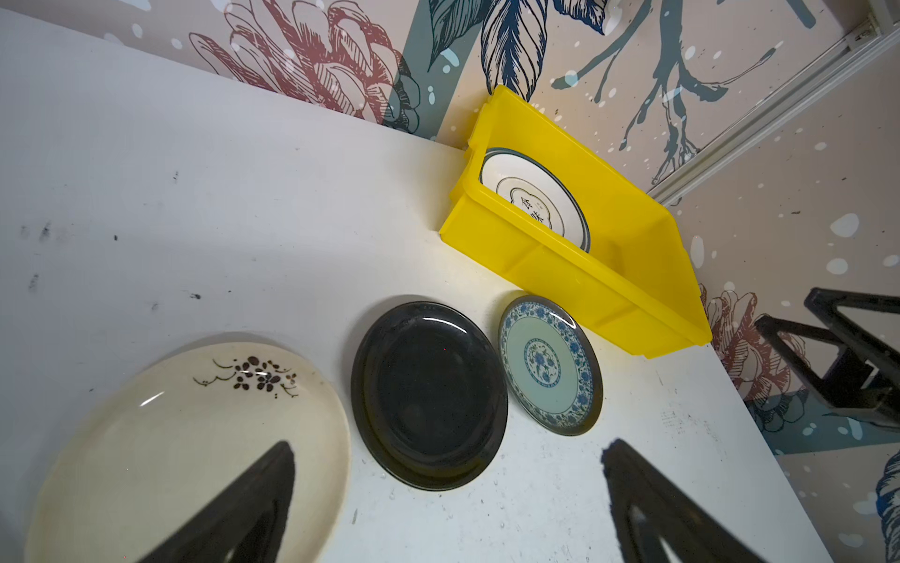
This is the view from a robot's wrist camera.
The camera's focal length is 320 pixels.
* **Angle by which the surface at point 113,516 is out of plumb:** 85°
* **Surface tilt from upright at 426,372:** 86°
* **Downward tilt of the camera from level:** 48°
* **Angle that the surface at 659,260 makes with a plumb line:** 7°
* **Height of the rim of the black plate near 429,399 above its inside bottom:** 1.5 centimetres
